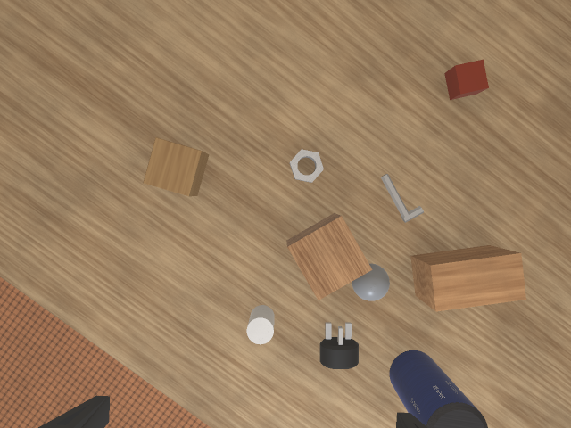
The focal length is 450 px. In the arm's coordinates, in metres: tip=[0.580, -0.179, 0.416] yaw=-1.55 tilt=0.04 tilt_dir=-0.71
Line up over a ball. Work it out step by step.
Ball: pixel (372, 283)
Spot straight below the gripper: (272, 259)
Offset right in the image ≈ 0.104 m
Offset up in the image ≈ -0.015 m
Image right, in the arm's axes = (cos(yaw), sin(yaw)) = (cos(-1.55), sin(-1.55)) = (0.021, -1.000)
Image up, in the arm's axes = (-sin(yaw), cos(yaw)) = (1.000, 0.021)
Move = offset right · image right + offset up · image up = 0.104 · (0.021, -1.000) + (-0.015) · (1.000, 0.021) = (-0.013, -0.104) m
New position = tip + move = (0.580, -0.179) + (-0.013, -0.104) = (0.567, -0.283) m
Distance to move = √((-0.013)² + (-0.104)²) = 0.105 m
Lined up to begin with (within 0.02 m)? 0.105 ≥ 0.02, so no
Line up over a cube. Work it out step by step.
Cube: pixel (328, 255)
Spot straight below the gripper: (272, 259)
Offset right in the image ≈ 0.055 m
Offset up in the image ≈ 0.015 m
Image right, in the arm's axes = (cos(yaw), sin(yaw)) = (cos(-1.55), sin(-1.55)) = (0.021, -1.000)
Image up, in the arm's axes = (-sin(yaw), cos(yaw)) = (1.000, 0.021)
Move = offset right · image right + offset up · image up = 0.055 · (0.021, -1.000) + 0.015 · (1.000, 0.021) = (0.016, -0.055) m
New position = tip + move = (0.580, -0.179) + (0.016, -0.055) = (0.596, -0.234) m
Distance to move = √(0.016² + (-0.055)²) = 0.057 m
Lined up to begin with (within 0.02 m)? 0.057 ≥ 0.02, so no
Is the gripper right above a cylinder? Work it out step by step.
Cylinder: pixel (260, 325)
Spot straight below the gripper: (272, 259)
Offset right in the image ≈ -0.008 m
Offset up in the image ≈ -0.059 m
Image right, in the arm's axes = (cos(yaw), sin(yaw)) = (cos(-1.55), sin(-1.55)) = (0.021, -1.000)
Image up, in the arm's axes = (-sin(yaw), cos(yaw)) = (1.000, 0.021)
Move = offset right · image right + offset up · image up = -0.008 · (0.021, -1.000) + (-0.059) · (1.000, 0.021) = (-0.059, 0.007) m
New position = tip + move = (0.580, -0.179) + (-0.059, 0.007) = (0.521, -0.172) m
Distance to move = √((-0.059)² + 0.007²) = 0.059 m
Lined up (within 0.02 m)? 0.059 ≥ 0.02, so no
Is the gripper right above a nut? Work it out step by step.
Nut: pixel (311, 156)
Spot straight below the gripper: (272, 259)
Offset right in the image ≈ 0.037 m
Offset up in the image ≈ 0.113 m
Image right, in the arm's axes = (cos(yaw), sin(yaw)) = (cos(-1.55), sin(-1.55)) = (0.021, -1.000)
Image up, in the arm's axes = (-sin(yaw), cos(yaw)) = (1.000, 0.021)
Move = offset right · image right + offset up · image up = 0.037 · (0.021, -1.000) + 0.113 · (1.000, 0.021) = (0.114, -0.035) m
New position = tip + move = (0.580, -0.179) + (0.114, -0.035) = (0.694, -0.214) m
Distance to move = √(0.114² + (-0.035)²) = 0.119 m
Lined up (within 0.02 m)? 0.119 ≥ 0.02, so no
